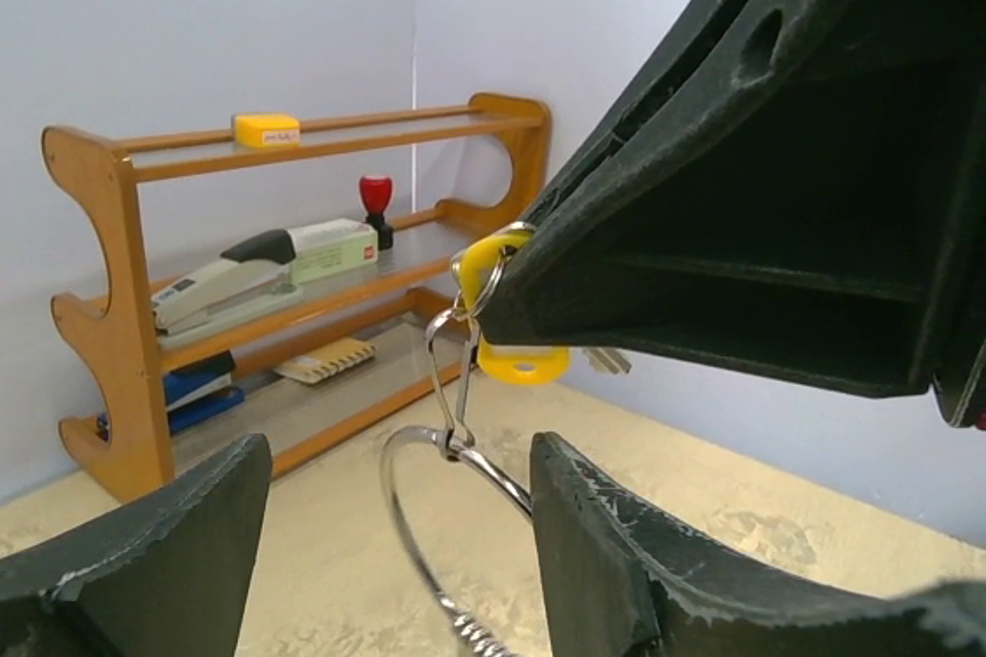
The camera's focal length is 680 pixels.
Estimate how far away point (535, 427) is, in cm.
69.7
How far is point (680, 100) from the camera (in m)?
0.10
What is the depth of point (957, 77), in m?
0.08
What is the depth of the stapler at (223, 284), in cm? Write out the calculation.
Actual size ≈ 5.2 cm
Opposite edges: (215, 261), (238, 323)
Size in pixels = √((238 - 215)² + (323 - 261)²) = 66 px
Depth = focal length · actual size / size in pixels = 680 · 5.2 / 66 = 53.6 cm
